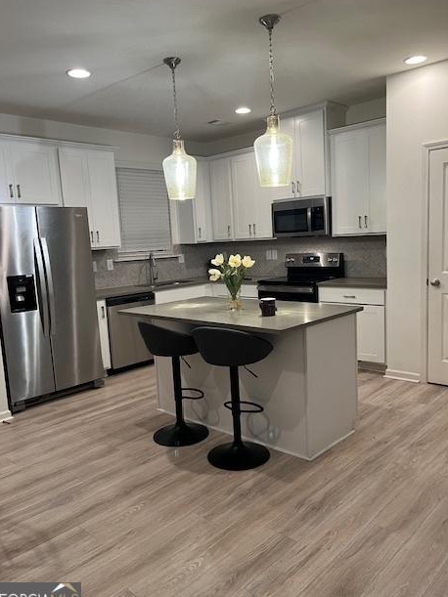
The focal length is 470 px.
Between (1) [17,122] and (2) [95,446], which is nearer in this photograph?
(2) [95,446]

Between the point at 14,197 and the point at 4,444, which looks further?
the point at 14,197

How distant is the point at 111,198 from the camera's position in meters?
5.17

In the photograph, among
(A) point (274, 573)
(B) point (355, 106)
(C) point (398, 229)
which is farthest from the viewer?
(B) point (355, 106)

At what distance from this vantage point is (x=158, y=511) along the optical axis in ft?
8.08

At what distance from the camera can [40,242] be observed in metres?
4.15

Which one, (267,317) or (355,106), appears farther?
(355,106)

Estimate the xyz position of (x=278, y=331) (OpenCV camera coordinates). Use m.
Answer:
(0.30, 0.18, 2.56)

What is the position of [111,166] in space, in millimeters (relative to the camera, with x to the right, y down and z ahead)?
(-1242, -1450, 5167)

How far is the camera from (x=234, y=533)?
2.24 meters

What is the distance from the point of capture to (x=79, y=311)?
14.7 feet

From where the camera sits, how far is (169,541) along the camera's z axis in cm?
221

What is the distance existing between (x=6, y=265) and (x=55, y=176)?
1.19 m

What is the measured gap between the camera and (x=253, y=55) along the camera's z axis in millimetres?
3379

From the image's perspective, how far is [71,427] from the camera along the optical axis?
3.70 metres

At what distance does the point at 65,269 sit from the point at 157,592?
10.2 ft

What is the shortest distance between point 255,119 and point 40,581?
15.7 feet

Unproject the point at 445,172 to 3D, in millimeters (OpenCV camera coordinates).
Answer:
(1820, -1036, 3875)

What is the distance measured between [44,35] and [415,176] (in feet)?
9.96

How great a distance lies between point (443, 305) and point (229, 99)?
2699mm

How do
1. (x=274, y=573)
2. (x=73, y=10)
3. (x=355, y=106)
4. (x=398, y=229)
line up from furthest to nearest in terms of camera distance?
1. (x=355, y=106)
2. (x=398, y=229)
3. (x=73, y=10)
4. (x=274, y=573)

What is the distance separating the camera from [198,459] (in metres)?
3.01

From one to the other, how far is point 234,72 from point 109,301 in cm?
251
